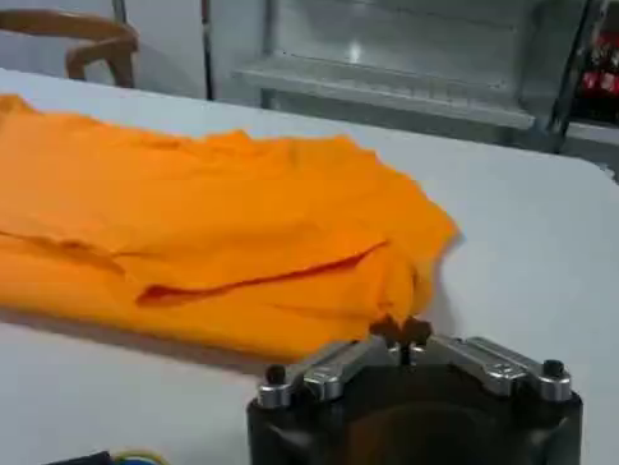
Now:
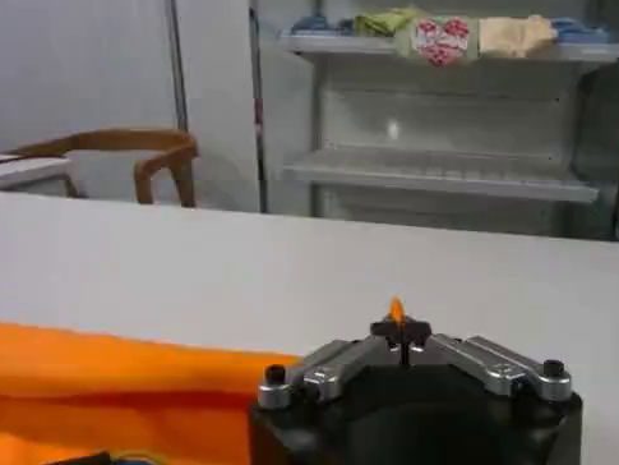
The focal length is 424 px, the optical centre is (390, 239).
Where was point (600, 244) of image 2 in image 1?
[515, 152]
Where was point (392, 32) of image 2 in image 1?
out of view
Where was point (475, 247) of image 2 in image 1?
[406, 144]
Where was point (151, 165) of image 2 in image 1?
[84, 54]
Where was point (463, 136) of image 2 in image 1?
[418, 55]
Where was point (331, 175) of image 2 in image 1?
[282, 82]
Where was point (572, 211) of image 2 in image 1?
[511, 136]
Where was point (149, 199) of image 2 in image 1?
hidden
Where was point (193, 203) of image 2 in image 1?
hidden
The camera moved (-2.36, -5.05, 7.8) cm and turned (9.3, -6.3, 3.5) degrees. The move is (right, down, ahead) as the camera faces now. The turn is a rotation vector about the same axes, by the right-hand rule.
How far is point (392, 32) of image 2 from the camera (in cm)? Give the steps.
In image 1: out of view, so can't triangulate
Depth by eye ≈ 110.4 cm
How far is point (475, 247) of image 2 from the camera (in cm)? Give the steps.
In image 1: (406, 144)
Lens distortion: small
With the camera's turn undone = (406, 144) rotated by (-9.3, 6.3, -3.5) degrees = (449, 212)
Parallax in y = 212 - 247 = -35 px
Pixels from centre = 212 - 239 = -27 px
Depth = (focal length * move down - pixels from centre * move ahead) / parallax = (424 * (-5.05) - (-27) * 7.8) / (-35) = (-2141.2 - (-210.6)) / (-35) = -1930.6 / (-35) = 55.2 cm
